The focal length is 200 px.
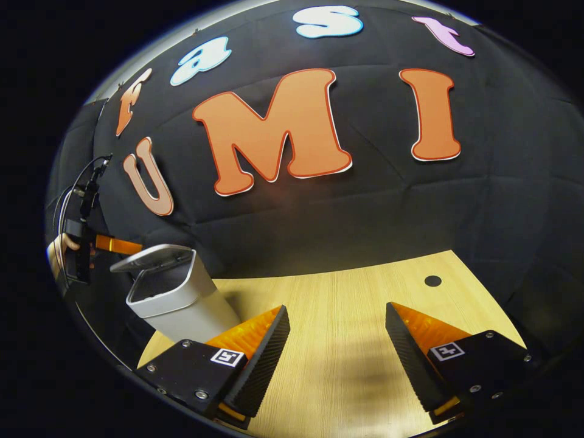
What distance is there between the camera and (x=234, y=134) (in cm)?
46.2

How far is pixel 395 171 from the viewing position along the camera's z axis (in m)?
0.443

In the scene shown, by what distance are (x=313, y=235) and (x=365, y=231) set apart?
156 mm

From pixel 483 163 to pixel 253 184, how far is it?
0.694 meters

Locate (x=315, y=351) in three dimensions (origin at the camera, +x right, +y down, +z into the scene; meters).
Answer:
(0.037, 0.357, 0.366)

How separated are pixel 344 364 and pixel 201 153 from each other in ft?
2.323

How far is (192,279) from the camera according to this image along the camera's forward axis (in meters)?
0.367

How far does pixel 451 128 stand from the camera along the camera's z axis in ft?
1.107

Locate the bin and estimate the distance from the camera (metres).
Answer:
(179, 300), 0.325 metres

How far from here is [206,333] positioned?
14.48 inches

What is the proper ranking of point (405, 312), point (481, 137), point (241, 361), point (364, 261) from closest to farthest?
point (241, 361) < point (405, 312) < point (481, 137) < point (364, 261)

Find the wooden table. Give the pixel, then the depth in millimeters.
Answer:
[353, 353], 333 millimeters

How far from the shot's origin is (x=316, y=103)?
15.30 inches

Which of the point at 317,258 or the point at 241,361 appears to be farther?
the point at 317,258

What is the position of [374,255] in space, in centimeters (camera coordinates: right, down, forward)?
(26.7, 13.5, 59.4)

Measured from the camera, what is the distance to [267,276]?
0.718 meters

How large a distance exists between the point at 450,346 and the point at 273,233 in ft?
1.877

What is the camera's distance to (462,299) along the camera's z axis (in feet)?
1.106

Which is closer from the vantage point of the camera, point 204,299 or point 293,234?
point 204,299
